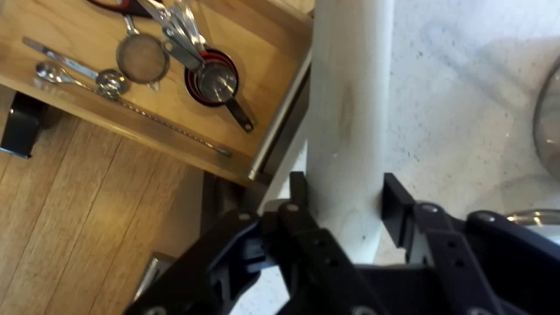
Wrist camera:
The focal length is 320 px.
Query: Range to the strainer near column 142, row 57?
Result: 50.2 cm.
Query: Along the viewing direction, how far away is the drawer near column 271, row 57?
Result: 55.8 cm.
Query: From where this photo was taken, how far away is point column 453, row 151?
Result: 34.6 cm.
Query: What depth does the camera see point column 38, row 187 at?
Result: 110.8 cm.
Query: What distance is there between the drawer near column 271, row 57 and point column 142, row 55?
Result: 20.6 cm.
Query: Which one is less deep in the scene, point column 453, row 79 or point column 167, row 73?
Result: Point column 453, row 79.
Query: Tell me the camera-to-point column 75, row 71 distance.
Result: 49.1 cm.
